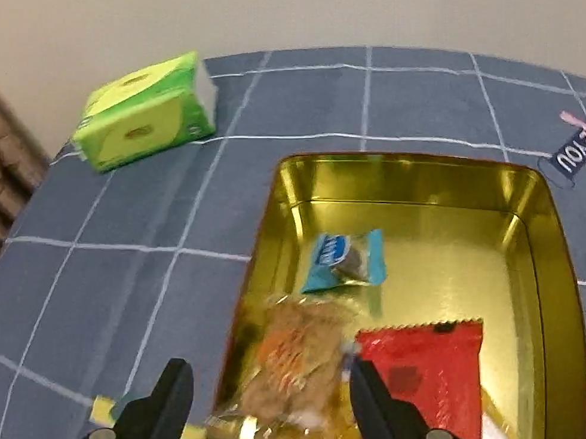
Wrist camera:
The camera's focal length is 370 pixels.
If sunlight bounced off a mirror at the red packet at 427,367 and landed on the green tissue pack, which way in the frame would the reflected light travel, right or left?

Left

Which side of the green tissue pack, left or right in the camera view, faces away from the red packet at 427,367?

Left

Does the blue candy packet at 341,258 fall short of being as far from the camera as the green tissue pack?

Yes

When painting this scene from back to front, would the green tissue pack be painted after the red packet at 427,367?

No

